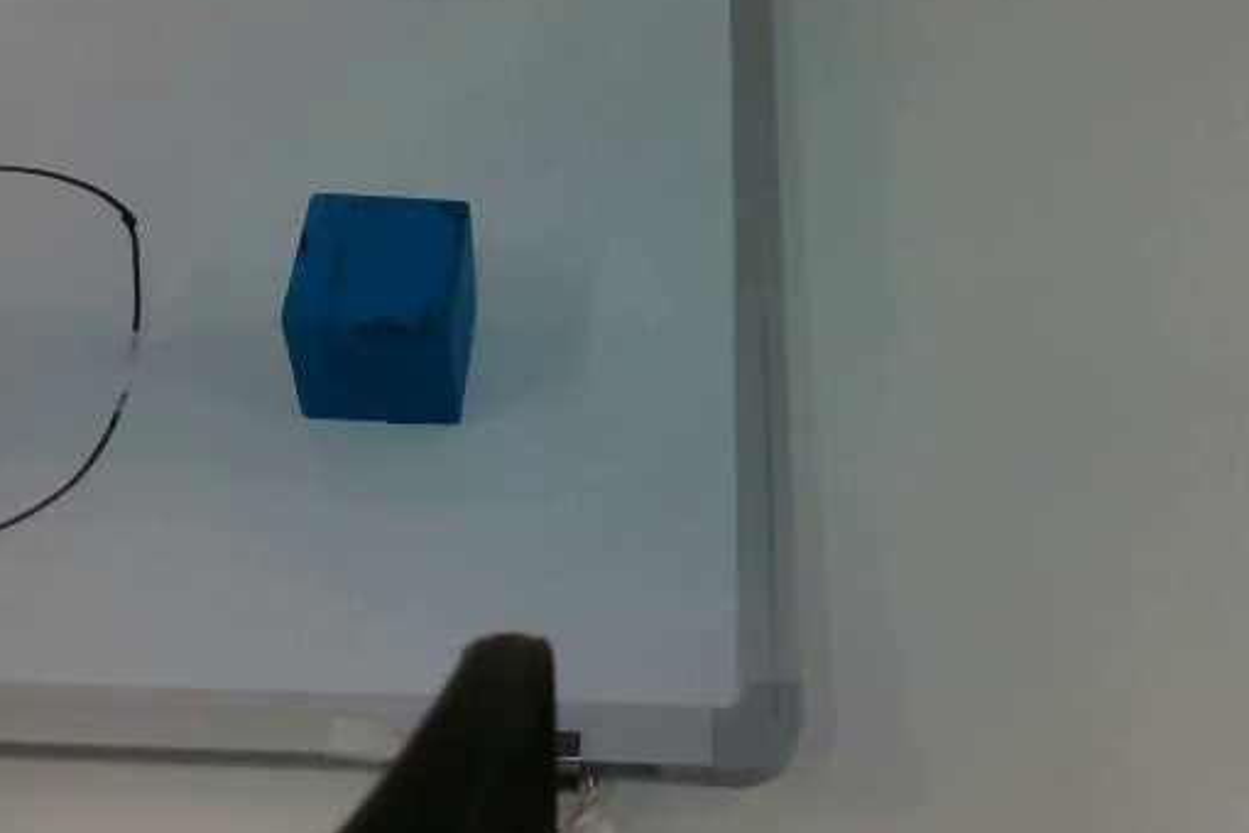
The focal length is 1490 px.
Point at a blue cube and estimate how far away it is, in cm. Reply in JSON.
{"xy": [380, 302], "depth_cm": 42.7}
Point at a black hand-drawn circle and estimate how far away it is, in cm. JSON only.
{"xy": [30, 172], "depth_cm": 53.4}
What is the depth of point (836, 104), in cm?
56.6
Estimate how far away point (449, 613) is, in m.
0.42
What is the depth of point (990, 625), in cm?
42.6
